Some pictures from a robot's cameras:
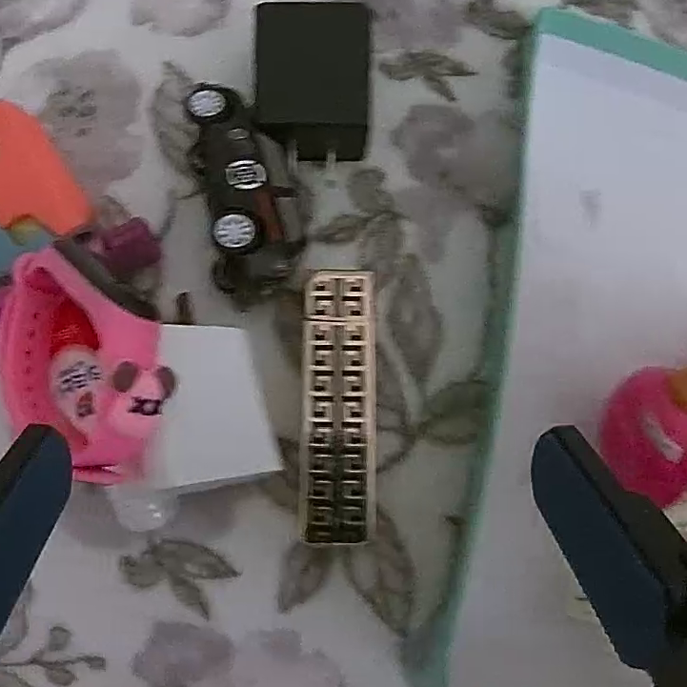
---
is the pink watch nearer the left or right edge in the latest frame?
left
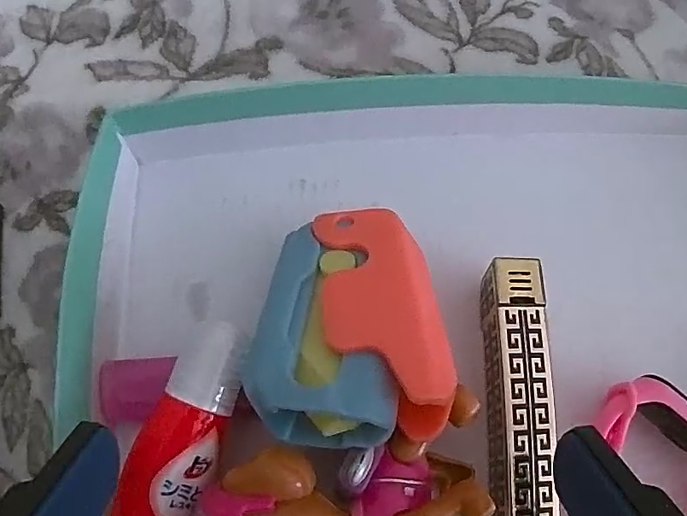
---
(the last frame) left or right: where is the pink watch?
right
